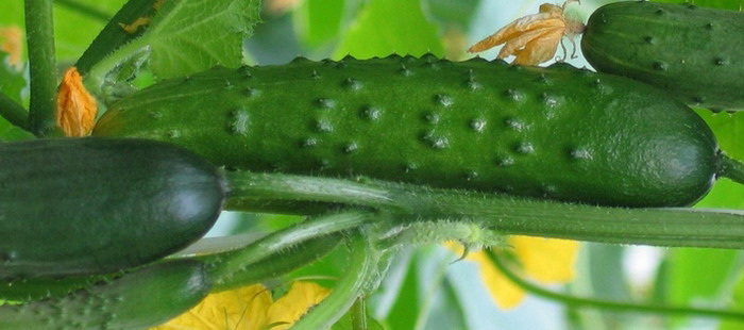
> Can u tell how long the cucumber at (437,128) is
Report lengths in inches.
4.7 in
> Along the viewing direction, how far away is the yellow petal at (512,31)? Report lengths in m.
0.342 m
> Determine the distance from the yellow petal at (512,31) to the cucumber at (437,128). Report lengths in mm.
33 mm
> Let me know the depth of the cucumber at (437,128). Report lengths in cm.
32.2 cm
